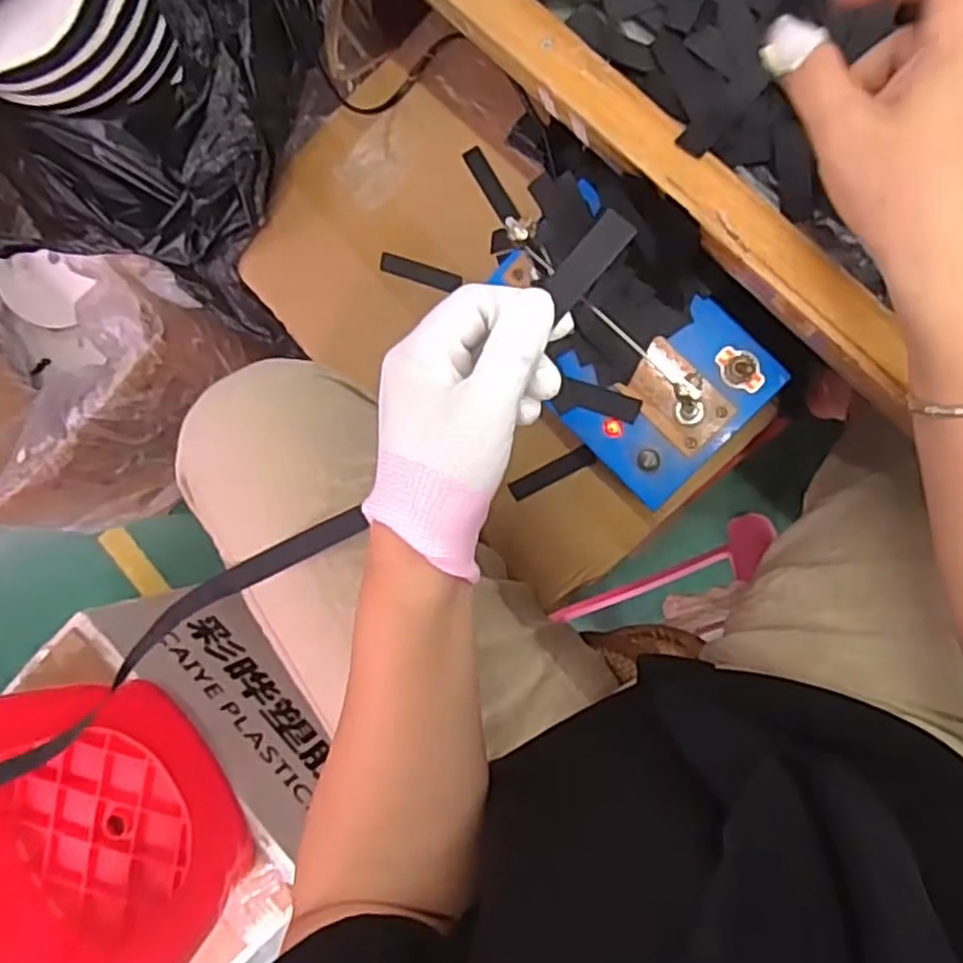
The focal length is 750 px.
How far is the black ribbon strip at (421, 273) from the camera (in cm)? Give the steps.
Endpoints: (379, 259), (460, 286)
True span ≈ 6.9 cm
Span in the image = √((460 − 379)² + (286 − 259)²) = 85 px
Distance from the camera = focal length × true span / span in the image = 750 × 6.9 / 85 = 60.9 cm
